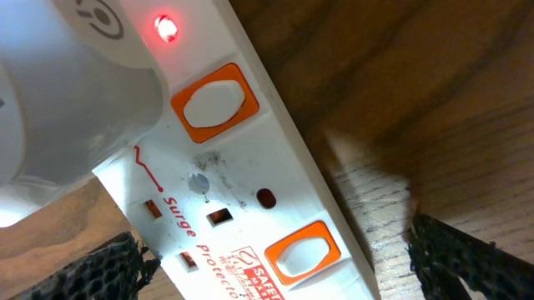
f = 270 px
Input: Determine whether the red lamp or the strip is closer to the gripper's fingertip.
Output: the strip
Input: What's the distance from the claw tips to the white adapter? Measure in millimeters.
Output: 74 millimeters
